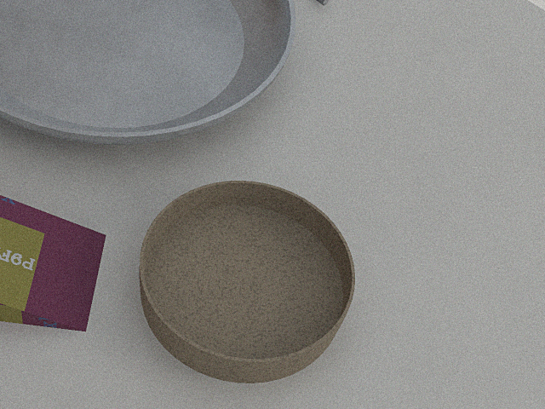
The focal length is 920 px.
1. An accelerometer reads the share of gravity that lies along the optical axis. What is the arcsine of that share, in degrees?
51
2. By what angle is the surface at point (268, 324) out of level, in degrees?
0
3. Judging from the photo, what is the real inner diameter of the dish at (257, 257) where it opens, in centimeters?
8.7
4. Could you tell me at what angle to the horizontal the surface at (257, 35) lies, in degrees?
28
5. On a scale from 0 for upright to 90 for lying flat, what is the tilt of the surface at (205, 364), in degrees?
3
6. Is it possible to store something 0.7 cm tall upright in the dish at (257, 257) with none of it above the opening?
Yes.
